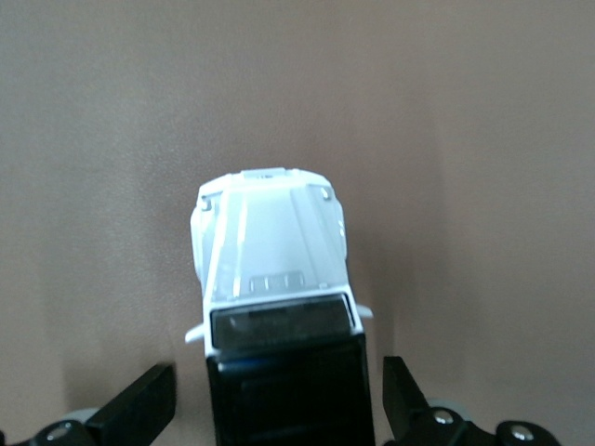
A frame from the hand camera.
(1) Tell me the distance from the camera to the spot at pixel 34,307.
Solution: Somewhere near 13.6cm.
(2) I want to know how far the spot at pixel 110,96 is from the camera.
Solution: It's about 13.9cm away.
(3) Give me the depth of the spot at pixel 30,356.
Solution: The spot at pixel 30,356 sits about 13.6cm away.
